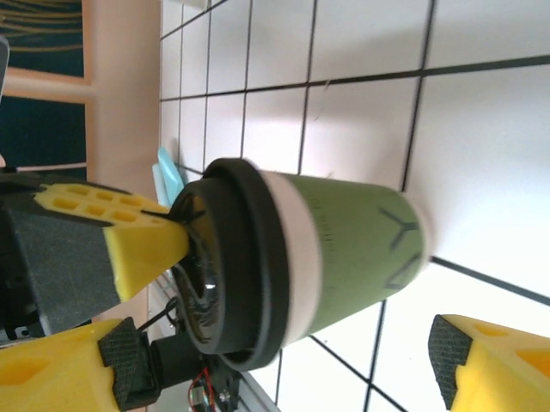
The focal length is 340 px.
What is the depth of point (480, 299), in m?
0.167
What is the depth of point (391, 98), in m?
0.204
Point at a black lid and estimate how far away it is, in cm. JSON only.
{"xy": [235, 262], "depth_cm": 11.3}
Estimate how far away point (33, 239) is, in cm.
12.7
